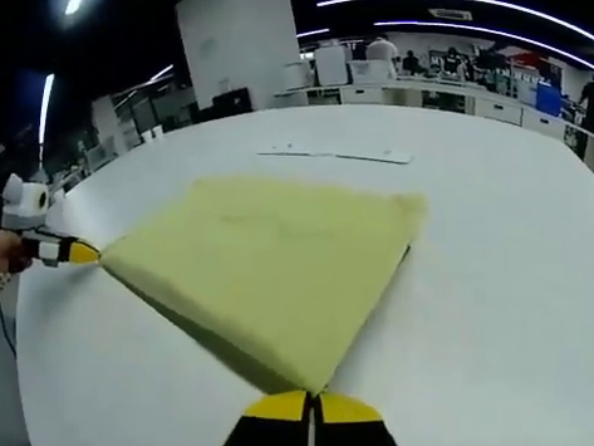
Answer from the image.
Say how far point [387, 70] is from the garment at [265, 253].
A: 464.4 cm B: 249.7 cm
-> B
What's the depth to the garment at [265, 253]?
A: 34.6 cm B: 22.0 cm C: 13.9 cm D: 8.8 cm
-> B
Please compute the straight-line distance between point [151, 293] and point [246, 359].
A: 4.1 cm B: 13.3 cm C: 7.4 cm D: 2.3 cm
-> B
Is point [289, 179] at a shallower depth than the table at [523, 271]?
A: Yes B: No
-> B
How far does the camera sit from point [246, 359]?
A: 9.1 cm B: 5.7 cm C: 14.3 cm
-> C
how far is it the table at [523, 271] to point [207, 292]
A: 16.2 cm B: 26.3 cm C: 42.7 cm
-> B
